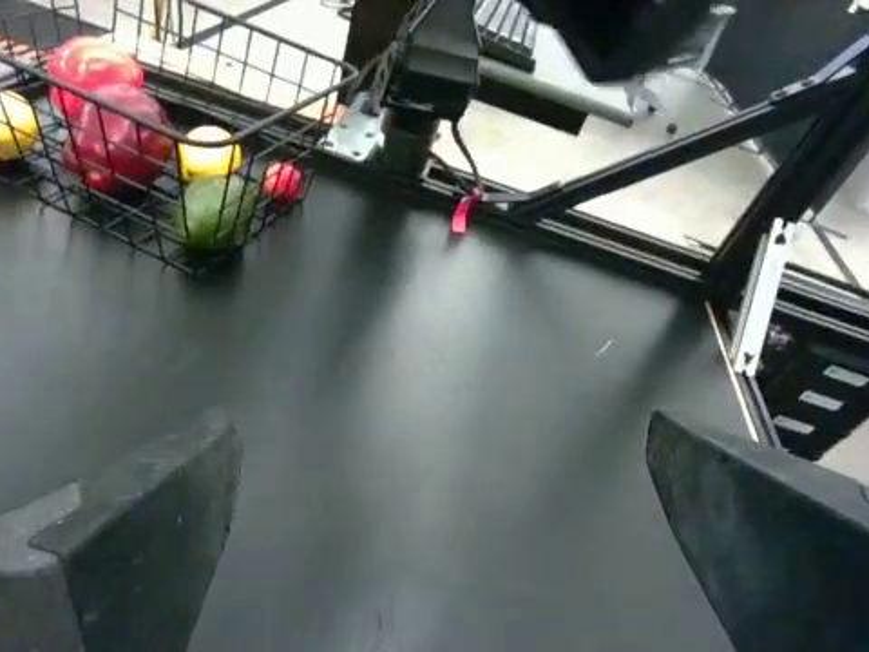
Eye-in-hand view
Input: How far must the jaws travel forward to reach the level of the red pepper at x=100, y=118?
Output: around 34.7 cm
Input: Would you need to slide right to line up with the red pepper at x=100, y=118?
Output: no
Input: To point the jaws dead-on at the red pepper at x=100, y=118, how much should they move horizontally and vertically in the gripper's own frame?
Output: 22.4 cm left / 5.6 cm up
